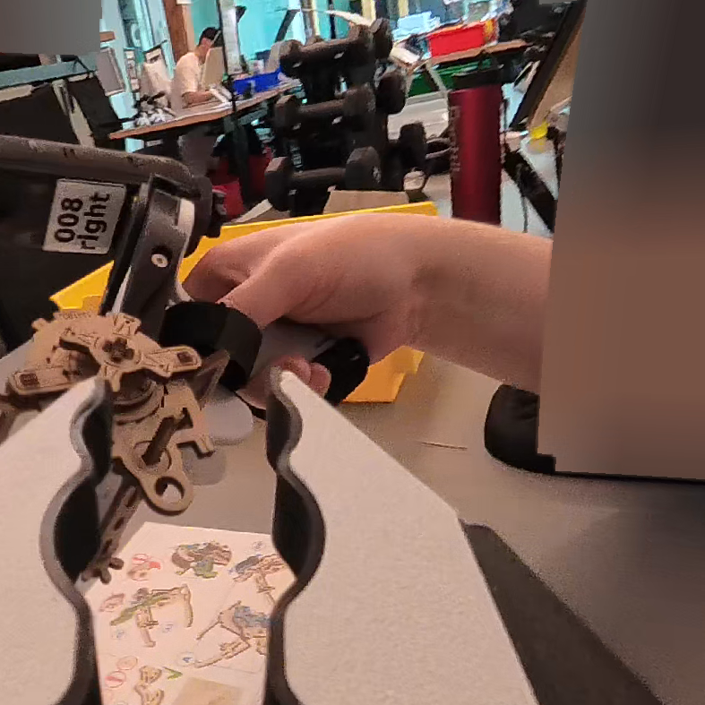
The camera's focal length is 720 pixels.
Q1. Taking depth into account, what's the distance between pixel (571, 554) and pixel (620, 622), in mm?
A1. The direct distance between pixel (571, 554) and pixel (620, 622) works out to 49 millimeters.

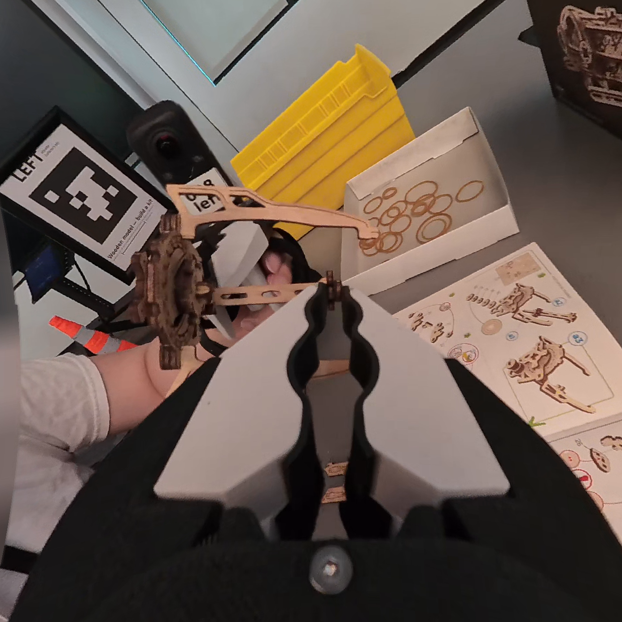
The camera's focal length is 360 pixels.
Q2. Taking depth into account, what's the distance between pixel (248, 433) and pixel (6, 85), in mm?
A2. The direct distance between pixel (248, 433) and pixel (6, 85) works out to 1628 millimeters.

